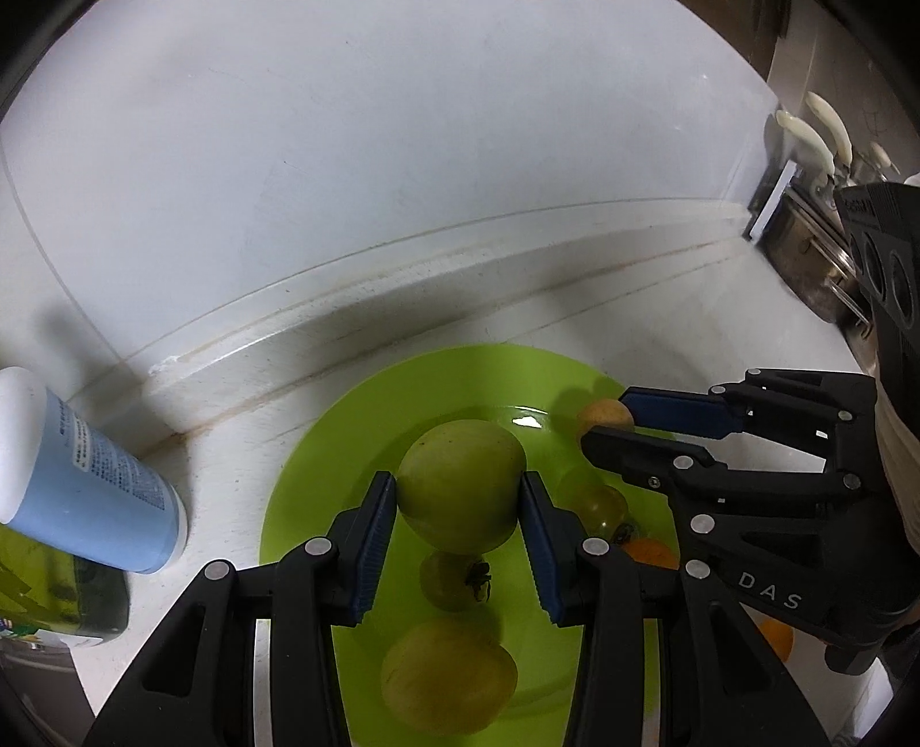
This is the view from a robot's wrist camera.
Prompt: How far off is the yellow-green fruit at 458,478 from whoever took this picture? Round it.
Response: 0.10 meters.

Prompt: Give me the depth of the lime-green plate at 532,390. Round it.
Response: 0.18 meters.

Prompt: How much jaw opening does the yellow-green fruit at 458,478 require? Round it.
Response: 0.04 meters.

